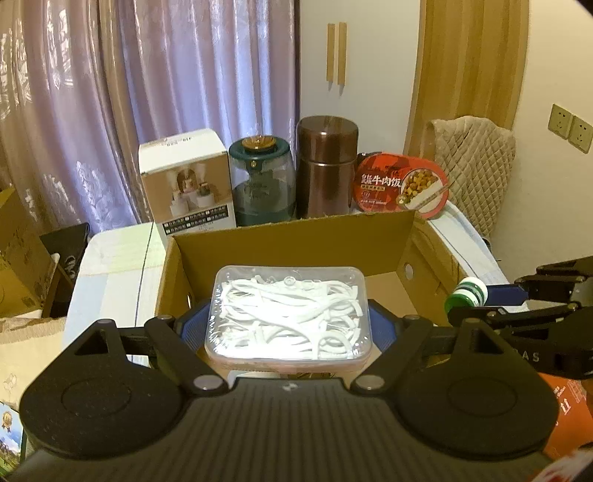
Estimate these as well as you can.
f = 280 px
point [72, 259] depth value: 104 cm.
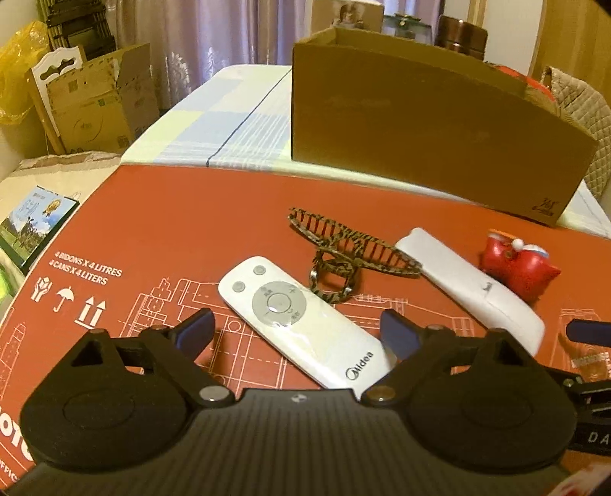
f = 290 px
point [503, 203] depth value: 25 cm.
